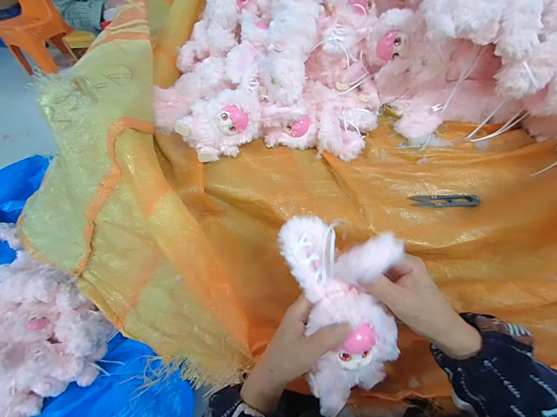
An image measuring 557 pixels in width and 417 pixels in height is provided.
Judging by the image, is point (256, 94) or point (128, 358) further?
point (128, 358)

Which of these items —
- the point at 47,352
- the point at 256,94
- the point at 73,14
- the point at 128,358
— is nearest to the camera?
the point at 256,94

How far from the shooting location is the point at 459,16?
336mm

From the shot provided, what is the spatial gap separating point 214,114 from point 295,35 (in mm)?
189

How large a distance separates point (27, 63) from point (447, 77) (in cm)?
264.3

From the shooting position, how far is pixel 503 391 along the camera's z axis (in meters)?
0.218

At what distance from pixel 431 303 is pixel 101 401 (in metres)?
0.940

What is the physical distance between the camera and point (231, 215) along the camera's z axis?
52.1 centimetres

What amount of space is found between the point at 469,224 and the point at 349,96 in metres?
0.317

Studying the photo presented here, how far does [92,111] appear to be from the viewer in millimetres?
400

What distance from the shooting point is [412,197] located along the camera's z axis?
0.410m

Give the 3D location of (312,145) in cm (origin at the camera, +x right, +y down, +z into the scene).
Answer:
(6.7, -12.2, 48.3)

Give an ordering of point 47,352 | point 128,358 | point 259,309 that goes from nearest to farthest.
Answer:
point 259,309, point 47,352, point 128,358

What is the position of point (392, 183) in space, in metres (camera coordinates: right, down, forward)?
(0.192, -0.043, 0.417)

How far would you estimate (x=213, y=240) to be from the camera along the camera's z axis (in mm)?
460

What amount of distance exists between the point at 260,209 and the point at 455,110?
0.408 metres

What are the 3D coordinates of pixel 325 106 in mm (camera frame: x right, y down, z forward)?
(85, -186, 450)

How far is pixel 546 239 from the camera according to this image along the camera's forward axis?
1.112 feet

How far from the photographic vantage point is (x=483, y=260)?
1.284 feet

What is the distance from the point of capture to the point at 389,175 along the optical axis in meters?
0.421

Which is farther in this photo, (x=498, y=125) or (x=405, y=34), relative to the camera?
(x=498, y=125)

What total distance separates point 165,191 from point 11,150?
1.842 meters
